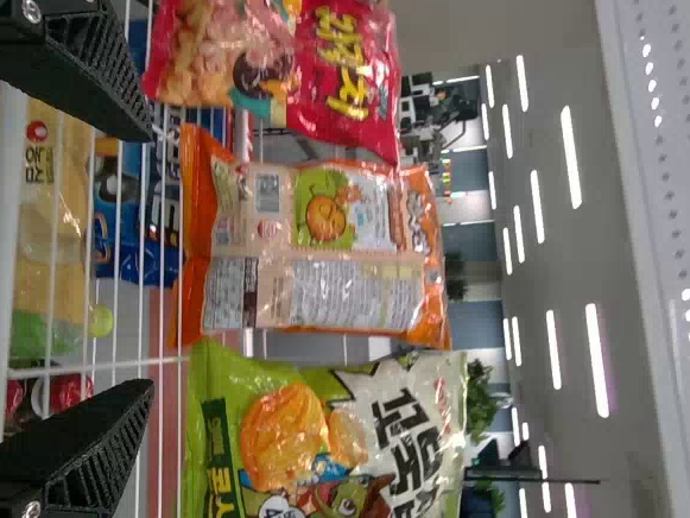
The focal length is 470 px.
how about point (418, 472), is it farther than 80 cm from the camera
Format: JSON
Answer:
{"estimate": false}
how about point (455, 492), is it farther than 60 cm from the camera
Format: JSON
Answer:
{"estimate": false}
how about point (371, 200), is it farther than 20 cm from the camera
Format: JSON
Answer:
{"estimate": true}
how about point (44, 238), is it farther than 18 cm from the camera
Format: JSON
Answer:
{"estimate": true}
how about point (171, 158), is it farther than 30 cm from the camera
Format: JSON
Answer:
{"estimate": true}
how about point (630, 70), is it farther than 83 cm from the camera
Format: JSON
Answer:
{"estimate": false}
